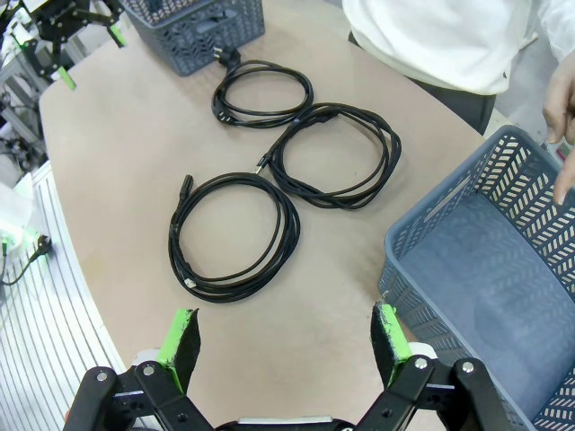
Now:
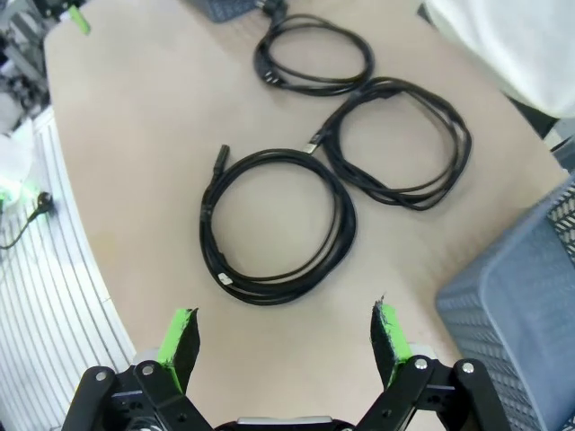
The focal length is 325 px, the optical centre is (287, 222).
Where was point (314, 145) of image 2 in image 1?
[260, 167]
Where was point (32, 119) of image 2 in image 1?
[31, 174]
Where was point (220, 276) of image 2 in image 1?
[186, 281]
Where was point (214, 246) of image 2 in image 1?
[181, 257]
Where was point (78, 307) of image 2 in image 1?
[75, 336]
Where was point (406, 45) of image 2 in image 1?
[342, 74]
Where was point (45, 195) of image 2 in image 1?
[44, 238]
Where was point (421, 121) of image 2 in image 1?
[356, 135]
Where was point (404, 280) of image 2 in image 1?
[348, 271]
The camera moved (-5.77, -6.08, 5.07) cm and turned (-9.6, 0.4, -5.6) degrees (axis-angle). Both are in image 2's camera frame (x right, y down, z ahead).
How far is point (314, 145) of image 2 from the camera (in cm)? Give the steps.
Same point in image 1: (260, 167)
Lens distortion: small
With the camera's turn undone = (260, 167) rotated by (9.6, -0.4, 5.6) degrees = (265, 106)
Parallax in x = 265 - 314 = -49 px
Pixels from centre = 265 - 287 = -22 px
Depth = (focal length · move right - pixels from centre · move ahead) / parallax = (325 · (-5.77) - (-22) · 5.07) / (-49) = (-1875.25 - (-111.54)) / (-49) = -1763.71 / (-49) = 36.0 cm
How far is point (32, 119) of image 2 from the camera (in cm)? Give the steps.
Same point in image 1: (31, 174)
Lens distortion: too large to triangulate
Estimated depth ≈ 61.8 cm
